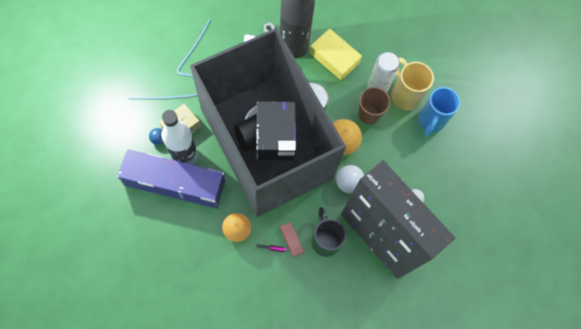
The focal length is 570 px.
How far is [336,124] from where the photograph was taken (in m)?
1.295

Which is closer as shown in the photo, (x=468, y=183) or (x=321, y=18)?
(x=468, y=183)

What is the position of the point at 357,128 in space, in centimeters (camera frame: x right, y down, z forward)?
(15.5, -8.3, 129.8)

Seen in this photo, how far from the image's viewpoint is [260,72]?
52.41 inches

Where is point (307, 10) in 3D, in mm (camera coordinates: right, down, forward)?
(38, -337, 1241)

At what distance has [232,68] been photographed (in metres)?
1.247

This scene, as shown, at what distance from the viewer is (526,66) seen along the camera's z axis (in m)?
1.443

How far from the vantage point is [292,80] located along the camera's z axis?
1.243 meters

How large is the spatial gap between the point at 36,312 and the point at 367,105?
877 mm

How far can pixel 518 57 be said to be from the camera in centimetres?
145.1

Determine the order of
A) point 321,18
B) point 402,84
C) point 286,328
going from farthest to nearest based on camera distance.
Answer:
point 321,18, point 402,84, point 286,328

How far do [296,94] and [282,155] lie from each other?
168mm

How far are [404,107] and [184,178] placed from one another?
554 mm

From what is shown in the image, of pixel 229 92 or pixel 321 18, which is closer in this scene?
pixel 229 92

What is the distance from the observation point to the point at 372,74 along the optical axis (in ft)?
4.374

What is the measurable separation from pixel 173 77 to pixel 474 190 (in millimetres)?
772

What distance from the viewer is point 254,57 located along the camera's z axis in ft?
4.098

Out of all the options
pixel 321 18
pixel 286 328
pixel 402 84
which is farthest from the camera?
pixel 321 18

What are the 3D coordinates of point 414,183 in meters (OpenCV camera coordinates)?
(0.290, 0.044, 1.329)

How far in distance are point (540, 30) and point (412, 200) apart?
75.3 cm

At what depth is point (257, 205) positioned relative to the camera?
3.905 ft

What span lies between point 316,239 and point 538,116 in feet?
2.160
